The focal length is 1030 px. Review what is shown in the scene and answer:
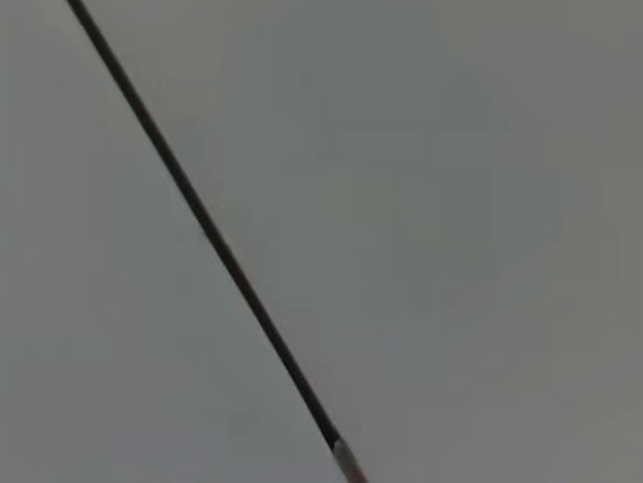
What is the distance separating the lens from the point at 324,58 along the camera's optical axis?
26.9cm

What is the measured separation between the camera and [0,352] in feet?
0.870

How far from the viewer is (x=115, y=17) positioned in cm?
26.7

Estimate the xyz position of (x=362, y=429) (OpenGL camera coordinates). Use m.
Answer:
(0.011, -0.049, -0.269)

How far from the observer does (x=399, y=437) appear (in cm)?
26.9

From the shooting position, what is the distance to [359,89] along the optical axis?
0.269 metres

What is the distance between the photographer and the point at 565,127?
0.270m

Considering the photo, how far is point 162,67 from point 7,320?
75mm

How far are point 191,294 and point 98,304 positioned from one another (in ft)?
0.078

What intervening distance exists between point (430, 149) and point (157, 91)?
0.072 m

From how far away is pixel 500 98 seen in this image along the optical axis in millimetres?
270

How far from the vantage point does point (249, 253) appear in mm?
268

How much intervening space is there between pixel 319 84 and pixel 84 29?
62 millimetres

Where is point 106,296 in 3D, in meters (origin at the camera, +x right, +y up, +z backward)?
(-0.055, -0.014, -0.267)

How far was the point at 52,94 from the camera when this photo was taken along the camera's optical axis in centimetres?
26.6

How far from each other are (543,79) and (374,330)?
3.13 inches

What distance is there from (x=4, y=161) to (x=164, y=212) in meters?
0.042

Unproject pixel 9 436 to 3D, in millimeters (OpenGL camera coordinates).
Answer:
(-79, -49, -265)
